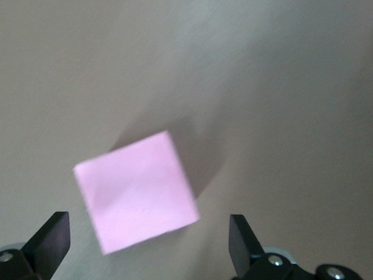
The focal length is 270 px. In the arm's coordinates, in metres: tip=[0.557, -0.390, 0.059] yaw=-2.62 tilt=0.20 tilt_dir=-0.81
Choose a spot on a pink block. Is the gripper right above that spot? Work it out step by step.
Pink block: at (137, 191)
Going straight down, the gripper lands at: (150, 225)
Error right in the image: about -0.008 m
Error up in the image: about 0.021 m
Image right, in the arm's axes = (cos(yaw), sin(yaw)) = (cos(-2.62), sin(-2.62)) = (-0.867, -0.498)
Image up, in the arm's axes = (-sin(yaw), cos(yaw)) = (0.498, -0.867)
Move = error right * image right + error up * image up = -0.008 * (-0.867, -0.498) + 0.021 * (0.498, -0.867) = (0.017, -0.014) m
Goal = tip + move = (0.557, -0.390) + (0.017, -0.014) = (0.574, -0.404) m
Length of the move = sqrt(0.017^2 + (-0.014)^2) = 0.022 m
Lined up (within 0.02 m)? 0.022 >= 0.02, so no
